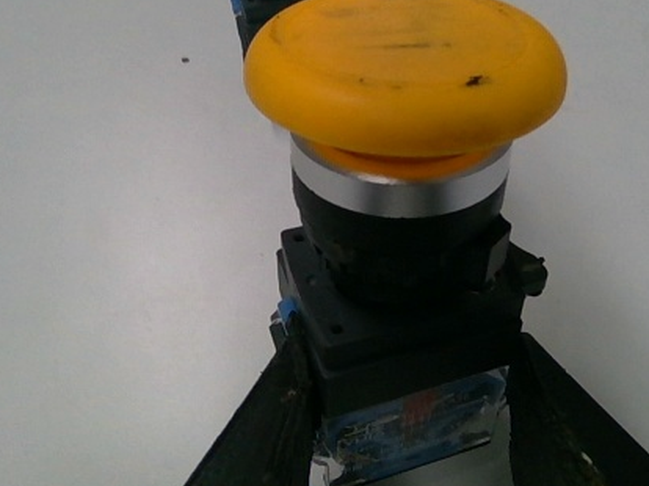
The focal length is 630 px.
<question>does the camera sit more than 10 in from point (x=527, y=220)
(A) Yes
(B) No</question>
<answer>B</answer>
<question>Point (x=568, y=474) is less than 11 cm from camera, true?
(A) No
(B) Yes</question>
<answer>B</answer>
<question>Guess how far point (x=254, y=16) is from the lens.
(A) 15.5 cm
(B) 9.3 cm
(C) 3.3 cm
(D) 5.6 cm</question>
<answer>A</answer>
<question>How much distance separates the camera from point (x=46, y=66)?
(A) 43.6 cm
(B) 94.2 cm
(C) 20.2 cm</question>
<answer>C</answer>
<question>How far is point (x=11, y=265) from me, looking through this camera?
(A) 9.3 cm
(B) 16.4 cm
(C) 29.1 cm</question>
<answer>B</answer>
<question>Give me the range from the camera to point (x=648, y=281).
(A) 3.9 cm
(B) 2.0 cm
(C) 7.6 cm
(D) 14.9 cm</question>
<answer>D</answer>
